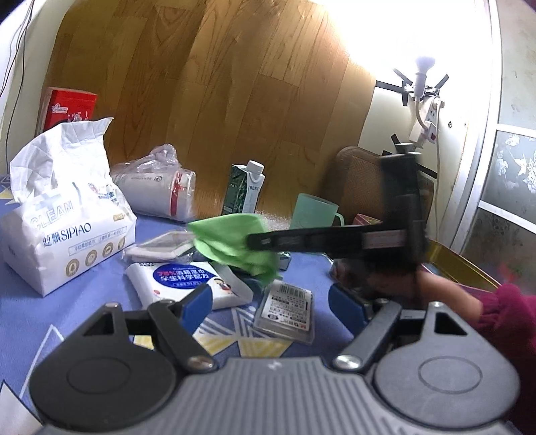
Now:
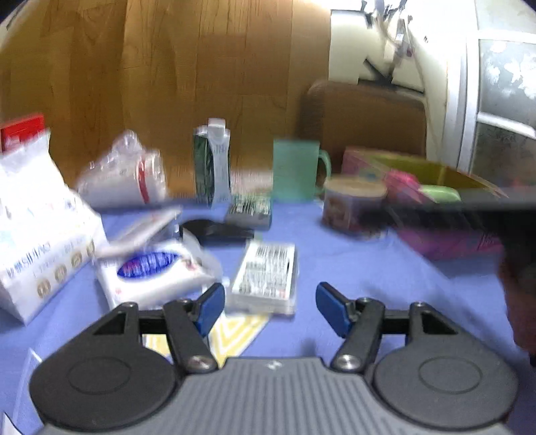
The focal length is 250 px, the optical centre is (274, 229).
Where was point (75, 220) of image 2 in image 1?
[115, 210]
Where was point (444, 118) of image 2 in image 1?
[448, 200]
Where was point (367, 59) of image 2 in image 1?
[395, 134]
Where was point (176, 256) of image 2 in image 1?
[209, 273]
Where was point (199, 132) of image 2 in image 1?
[240, 165]
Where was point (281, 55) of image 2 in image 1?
[323, 114]
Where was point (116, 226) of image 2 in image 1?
[141, 228]
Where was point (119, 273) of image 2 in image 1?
[154, 275]
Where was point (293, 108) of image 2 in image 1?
[321, 165]
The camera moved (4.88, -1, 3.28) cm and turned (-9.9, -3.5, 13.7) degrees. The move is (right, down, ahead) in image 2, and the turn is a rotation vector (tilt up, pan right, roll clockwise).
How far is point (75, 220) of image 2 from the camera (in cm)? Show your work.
Match in image 1: (115, 210)
Lens distortion: too large to triangulate
Estimated depth: about 20.0 cm
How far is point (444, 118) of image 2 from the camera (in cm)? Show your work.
Match in image 1: (448, 200)
Lens distortion: too large to triangulate
Estimated depth: about 56.1 cm
